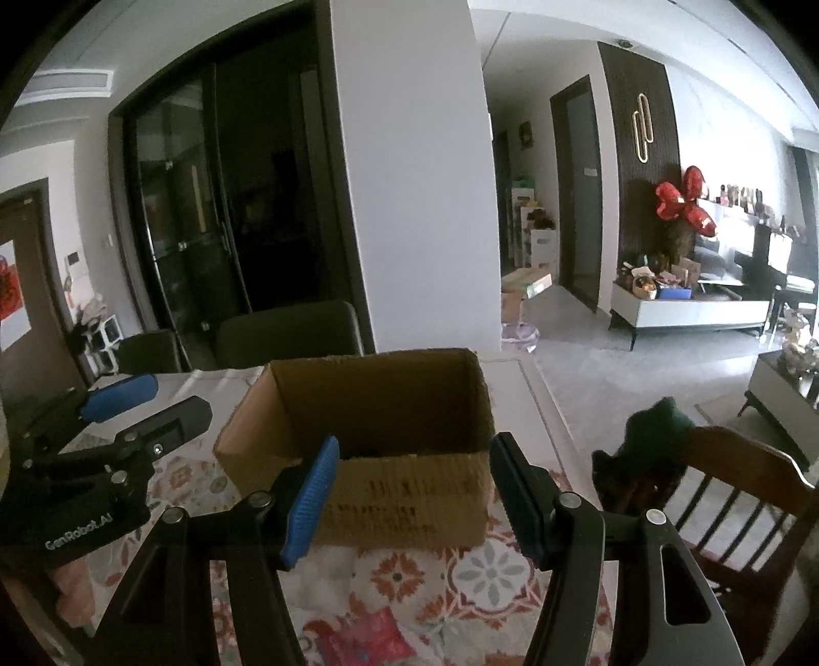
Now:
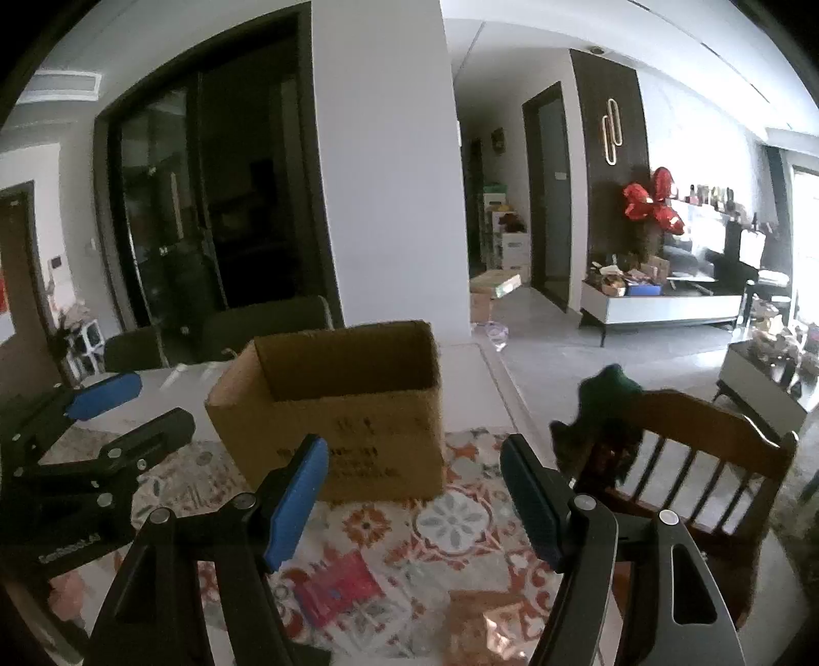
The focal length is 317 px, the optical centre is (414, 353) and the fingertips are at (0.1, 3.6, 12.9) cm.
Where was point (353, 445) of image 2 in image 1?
[387, 504]
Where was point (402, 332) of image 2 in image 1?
[443, 362]
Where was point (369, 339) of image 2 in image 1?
[404, 367]
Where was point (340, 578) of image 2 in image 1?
[367, 635]
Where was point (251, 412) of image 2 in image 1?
[266, 463]
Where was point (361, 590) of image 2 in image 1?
[390, 650]
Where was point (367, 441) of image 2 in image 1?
[404, 501]
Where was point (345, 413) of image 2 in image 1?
[380, 475]
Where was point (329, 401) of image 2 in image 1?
[361, 462]
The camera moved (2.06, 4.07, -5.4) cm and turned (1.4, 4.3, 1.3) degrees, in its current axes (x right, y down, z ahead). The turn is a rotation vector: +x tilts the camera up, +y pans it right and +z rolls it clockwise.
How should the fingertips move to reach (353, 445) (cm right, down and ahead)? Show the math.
Same point in image 1: (387, 504)
Lens distortion: too large to triangulate
Estimated depth ≈ 27.7 cm
Right of the camera ≈ -5.6 cm
Down from the camera ≈ 8.4 cm
From the fingertips = (right, down, depth) - fingertips = (-5.6, 8.4, 27.7) - (0.1, 3.6, 12.9) = (-5.7, 4.8, 14.8) cm
Between the fingers? no
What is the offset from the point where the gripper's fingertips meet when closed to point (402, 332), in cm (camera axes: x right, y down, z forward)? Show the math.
Same point in image 1: (443, 362)
Lens distortion: small
Corrected for the turn = (443, 362) rotated by (-1.4, -4.3, -1.3) degrees = (419, 369)
Parallax in y = 369 - 332 = 37 px
Pixels from centre = 369 - 353 = 16 px
Depth = (focal length * move down - pixels from centre * move ahead) / parallax = (317 * 4.07 - 16 * (-5.4)) / 37 = (1290.19 - (-86.4)) / 37 = 1376.59 / 37 = 37.2 cm
Right of the camera = (x - centre x) * depth / focal length = (402 - 414) * 37.2 / 317 = -1.4 cm
Down from the camera = (y - centre y) * depth / focal length = (332 - 353) * 37.2 / 317 = -2.5 cm
From the fingertips = (right, down, depth) - fingertips = (-1.4, -2.5, 37.2) - (0.1, 3.6, 12.9) = (-1.5, -6.1, 24.3) cm
Between the fingers? no
